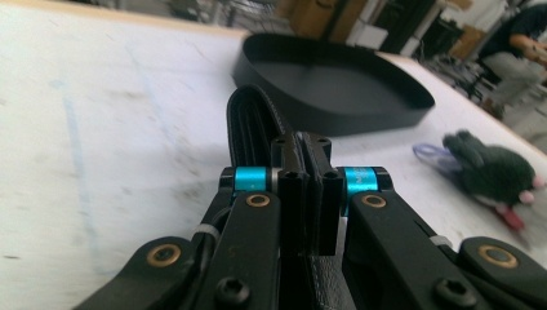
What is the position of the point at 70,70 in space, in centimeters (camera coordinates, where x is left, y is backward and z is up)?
(15.2, -20.8, 6.3)

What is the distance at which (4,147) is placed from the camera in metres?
0.147

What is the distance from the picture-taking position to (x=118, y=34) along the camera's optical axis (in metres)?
0.267

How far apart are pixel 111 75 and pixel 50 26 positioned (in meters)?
0.080

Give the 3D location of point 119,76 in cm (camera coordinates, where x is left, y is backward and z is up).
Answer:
(12.4, -22.3, 6.3)

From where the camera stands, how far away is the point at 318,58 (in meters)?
0.392

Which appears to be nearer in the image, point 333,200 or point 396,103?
point 333,200

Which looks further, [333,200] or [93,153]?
[93,153]

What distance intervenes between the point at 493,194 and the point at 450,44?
13.997ft

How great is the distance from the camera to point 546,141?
7.351 ft

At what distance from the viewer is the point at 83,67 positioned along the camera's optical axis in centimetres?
21.5

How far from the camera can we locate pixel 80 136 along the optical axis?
0.557 ft

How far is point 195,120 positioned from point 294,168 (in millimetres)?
153

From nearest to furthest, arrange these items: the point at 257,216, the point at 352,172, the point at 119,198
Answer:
the point at 257,216 → the point at 352,172 → the point at 119,198

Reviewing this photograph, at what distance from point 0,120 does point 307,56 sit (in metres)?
0.320

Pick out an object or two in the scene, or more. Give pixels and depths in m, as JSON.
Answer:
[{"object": "black oval tray", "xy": [336, 87], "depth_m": 0.367}, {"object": "dark plush toy", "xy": [494, 175], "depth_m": 0.266}]

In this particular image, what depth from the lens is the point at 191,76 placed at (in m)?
0.260

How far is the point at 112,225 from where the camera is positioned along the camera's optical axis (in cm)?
14.0
